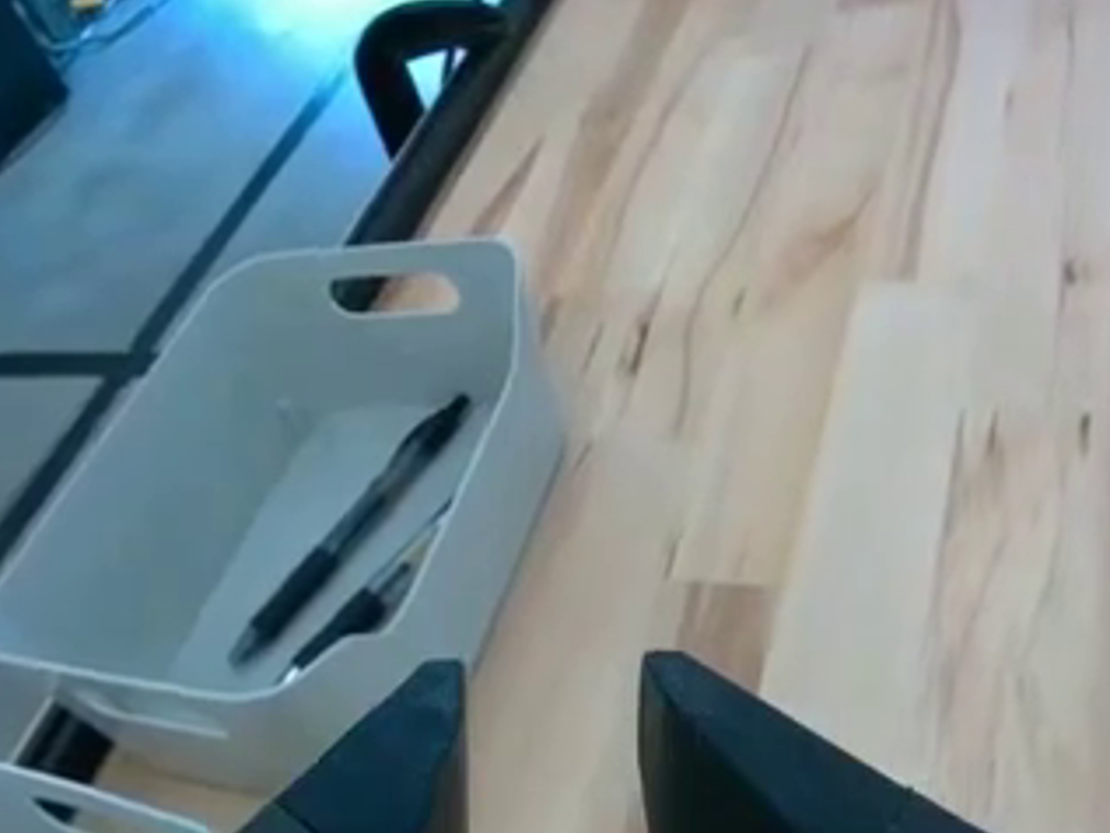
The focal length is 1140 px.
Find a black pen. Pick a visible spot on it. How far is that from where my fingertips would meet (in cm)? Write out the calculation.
Where the fingertips would meet: at (547, 707), depth ≈ 11.0 cm
Black pen: at (425, 439), depth ≈ 46.0 cm
Forward = object depth - fingertip depth = 46.0 - 11.0 = 35.0 cm
Right of the fingertips ≈ -1.7 cm
Down from the fingertips ≈ -4.7 cm
Straight-line distance = √(forward² + right² + down²) = √(35.0² + (-1.7)² + (-4.7)²) = 35.4 cm
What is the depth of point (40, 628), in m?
0.38
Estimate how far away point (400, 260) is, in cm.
42.7
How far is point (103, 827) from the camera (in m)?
0.34
